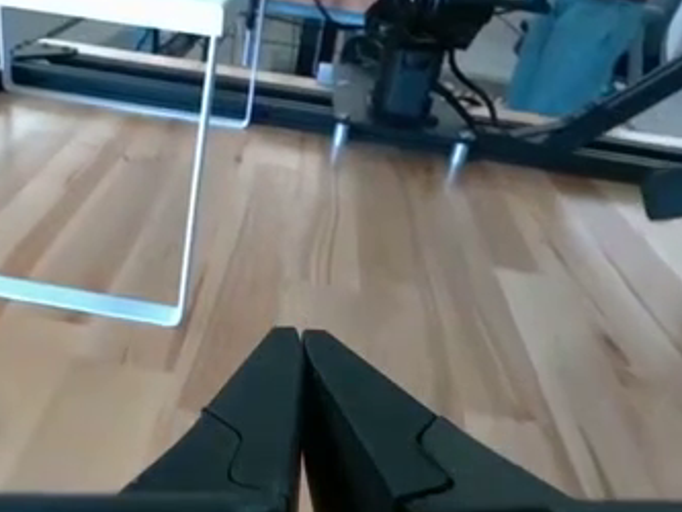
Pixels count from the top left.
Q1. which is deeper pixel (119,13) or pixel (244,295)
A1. Pixel (244,295)

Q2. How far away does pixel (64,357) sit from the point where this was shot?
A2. Approximately 0.286 metres

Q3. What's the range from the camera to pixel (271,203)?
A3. Approximately 0.463 metres

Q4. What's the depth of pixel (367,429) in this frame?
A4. Approximately 0.072 metres

